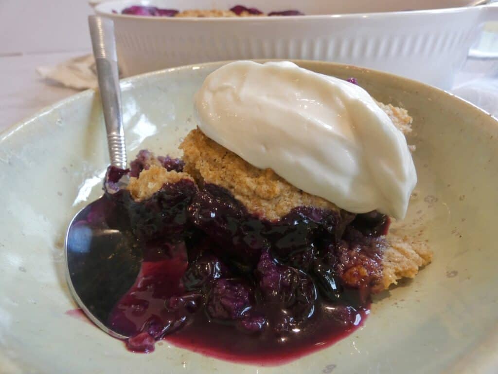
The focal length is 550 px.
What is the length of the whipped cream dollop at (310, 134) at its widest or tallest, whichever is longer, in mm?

That's around 81 mm.

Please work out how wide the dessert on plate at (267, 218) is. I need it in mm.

Close to 121 mm.

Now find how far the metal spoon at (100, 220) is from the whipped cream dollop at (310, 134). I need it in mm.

My estimate is 97 mm.

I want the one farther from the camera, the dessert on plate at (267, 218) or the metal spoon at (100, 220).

That's the metal spoon.

